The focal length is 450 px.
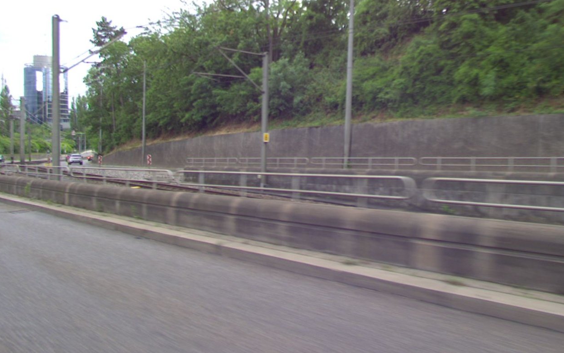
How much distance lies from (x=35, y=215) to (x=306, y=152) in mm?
20044

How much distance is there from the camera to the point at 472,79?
2347 cm

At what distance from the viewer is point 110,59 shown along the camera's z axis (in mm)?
62525

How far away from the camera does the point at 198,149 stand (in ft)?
137

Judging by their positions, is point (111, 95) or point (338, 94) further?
point (111, 95)

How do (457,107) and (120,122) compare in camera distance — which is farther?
(120,122)

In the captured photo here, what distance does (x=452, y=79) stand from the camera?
24805mm

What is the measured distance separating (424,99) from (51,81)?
770 inches

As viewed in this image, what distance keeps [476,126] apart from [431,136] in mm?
2412

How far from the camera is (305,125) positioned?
3227 centimetres

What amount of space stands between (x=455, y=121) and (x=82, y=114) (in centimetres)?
6168

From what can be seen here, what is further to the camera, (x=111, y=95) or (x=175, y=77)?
(x=111, y=95)

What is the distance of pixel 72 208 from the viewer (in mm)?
12107

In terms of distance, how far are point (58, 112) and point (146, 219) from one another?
747cm

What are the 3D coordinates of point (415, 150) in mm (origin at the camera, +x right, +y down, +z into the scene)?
(7267, -1364, 24102)

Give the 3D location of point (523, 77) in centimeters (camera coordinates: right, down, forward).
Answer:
(1222, -484, 2191)

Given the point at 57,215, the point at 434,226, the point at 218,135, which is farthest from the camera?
the point at 218,135

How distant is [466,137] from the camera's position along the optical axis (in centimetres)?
2198

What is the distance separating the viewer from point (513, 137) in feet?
66.8

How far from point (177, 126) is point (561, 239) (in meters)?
42.7

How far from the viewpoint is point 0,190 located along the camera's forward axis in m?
17.9

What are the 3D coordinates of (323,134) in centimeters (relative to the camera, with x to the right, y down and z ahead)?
(271, -265, 2928)

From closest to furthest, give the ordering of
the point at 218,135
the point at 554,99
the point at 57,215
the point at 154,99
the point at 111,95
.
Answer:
the point at 57,215 → the point at 554,99 → the point at 218,135 → the point at 154,99 → the point at 111,95
